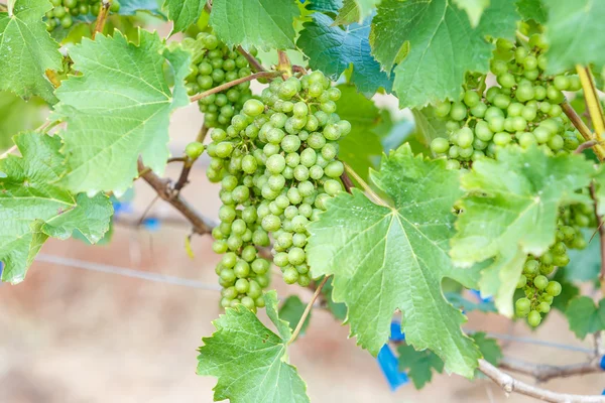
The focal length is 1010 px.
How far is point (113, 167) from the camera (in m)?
0.704
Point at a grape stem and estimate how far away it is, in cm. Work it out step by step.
Location: (234, 84)
Endpoints: (190, 98), (280, 72)
Apparent span = sqrt((280 - 190)^2 + (98 - 72)^2) = 94 px
Physical span ≈ 7.2 cm
Depth = focal length * physical span / apparent span = 1010 * 7.2 / 94 = 77.4 cm
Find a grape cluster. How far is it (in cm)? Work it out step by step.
Location: (273, 180)
Endpoints: (241, 301), (306, 76)
Apparent span = sqrt((306 - 241)^2 + (301 - 76)^2) = 234 px
Physical span ≈ 17.2 cm
Depth = focal length * physical span / apparent span = 1010 * 17.2 / 234 = 74.2 cm
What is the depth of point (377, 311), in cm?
71.9
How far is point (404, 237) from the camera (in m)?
0.720
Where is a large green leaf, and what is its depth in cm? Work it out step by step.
Location: (397, 259)
Endpoints: (383, 158), (448, 370)
Apparent span = sqrt((448 - 383)^2 + (370 - 158)^2) = 222 px
Physical span ≈ 15.5 cm
Depth = focal length * physical span / apparent span = 1010 * 15.5 / 222 = 70.5 cm
